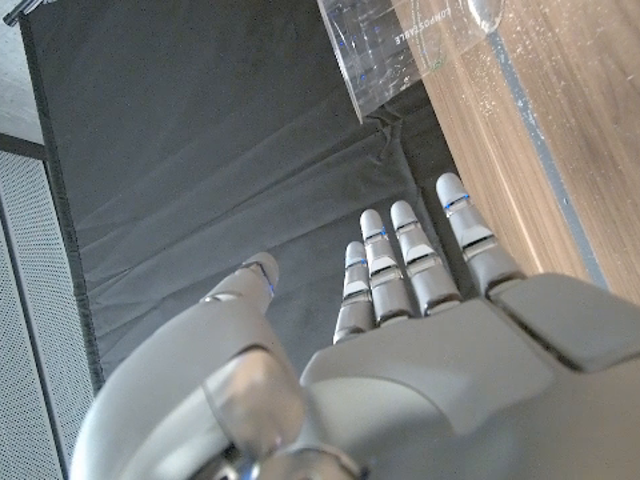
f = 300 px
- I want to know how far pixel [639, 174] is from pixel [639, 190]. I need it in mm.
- 9 millimetres
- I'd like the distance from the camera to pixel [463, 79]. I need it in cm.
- 32.7 centimetres
